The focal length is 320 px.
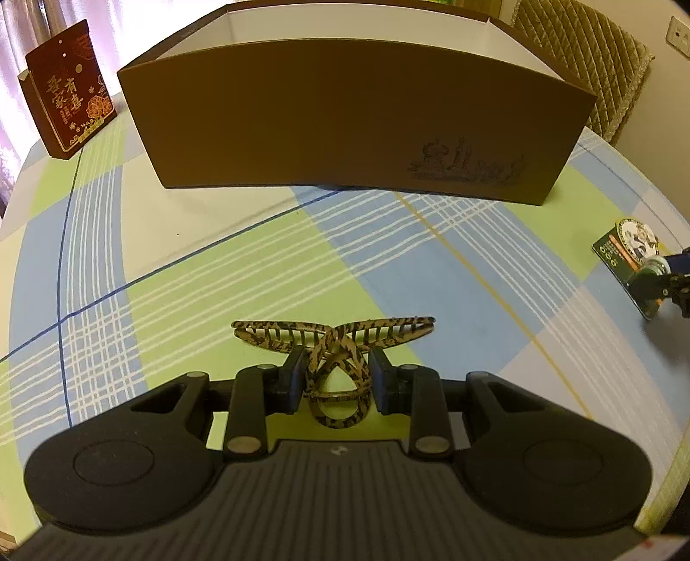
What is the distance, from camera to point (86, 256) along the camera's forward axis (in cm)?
20.8

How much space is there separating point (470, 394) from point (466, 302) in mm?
113

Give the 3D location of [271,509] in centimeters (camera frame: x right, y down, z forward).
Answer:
(-1.1, 3.9, 4.2)

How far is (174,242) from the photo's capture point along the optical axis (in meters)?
0.216

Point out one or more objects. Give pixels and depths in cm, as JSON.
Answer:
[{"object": "brown cardboard box", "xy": [358, 130], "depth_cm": 19.9}, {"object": "checked tablecloth", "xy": [181, 302], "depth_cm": 18.9}]

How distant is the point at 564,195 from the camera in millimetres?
249

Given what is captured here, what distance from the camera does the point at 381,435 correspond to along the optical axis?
14.2 centimetres

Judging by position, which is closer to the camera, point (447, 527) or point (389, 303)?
point (447, 527)

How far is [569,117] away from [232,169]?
256 mm

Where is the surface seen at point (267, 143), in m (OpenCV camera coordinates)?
(-0.050, -0.093, 0.211)

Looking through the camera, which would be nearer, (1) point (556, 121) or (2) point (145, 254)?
(1) point (556, 121)

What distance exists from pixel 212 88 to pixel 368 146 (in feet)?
0.374

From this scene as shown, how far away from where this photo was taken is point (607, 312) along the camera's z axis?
17.8 centimetres

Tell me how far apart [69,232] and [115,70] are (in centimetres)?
119.9

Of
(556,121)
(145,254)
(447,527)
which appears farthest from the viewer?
(145,254)

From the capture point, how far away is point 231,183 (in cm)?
24.3

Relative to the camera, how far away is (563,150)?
186mm

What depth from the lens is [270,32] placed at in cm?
32.0
